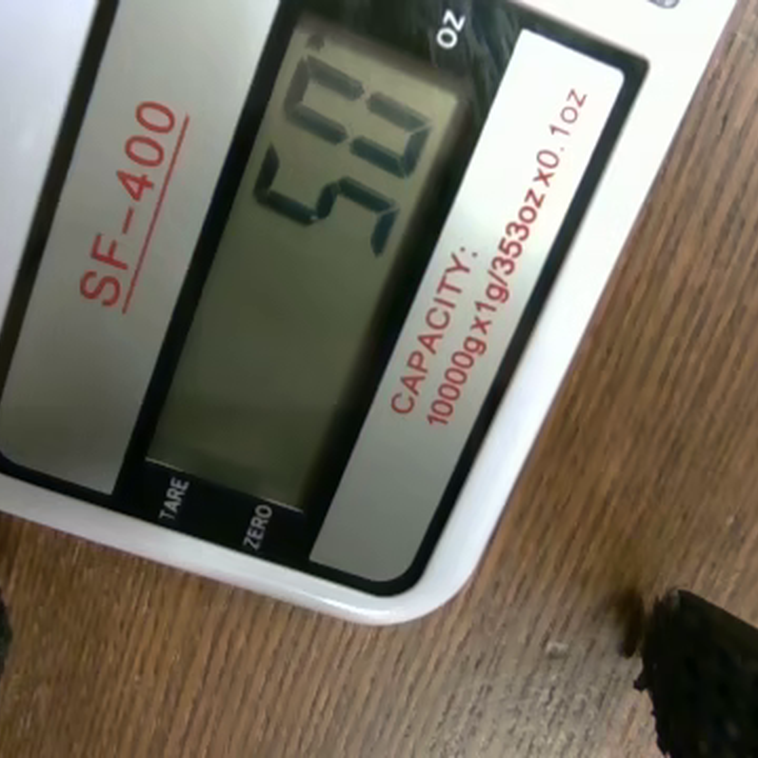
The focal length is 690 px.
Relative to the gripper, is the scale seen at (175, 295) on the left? yes
